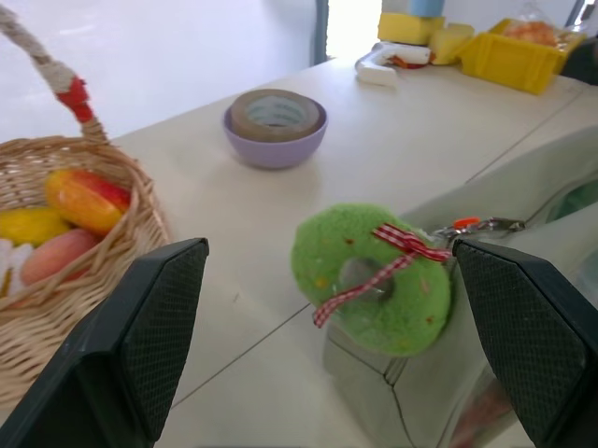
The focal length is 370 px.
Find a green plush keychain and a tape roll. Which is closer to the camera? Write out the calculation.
Green plush keychain: at (397, 322), depth ~ 15.0 cm
Tape roll: at (268, 116), depth ~ 48.2 cm
Comparison: 15.0 < 48.2
Closer to the camera: green plush keychain
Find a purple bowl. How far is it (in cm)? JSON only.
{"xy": [283, 154], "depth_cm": 43.3}
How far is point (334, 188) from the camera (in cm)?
44.2
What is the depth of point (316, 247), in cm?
15.7
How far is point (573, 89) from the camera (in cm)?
66.3
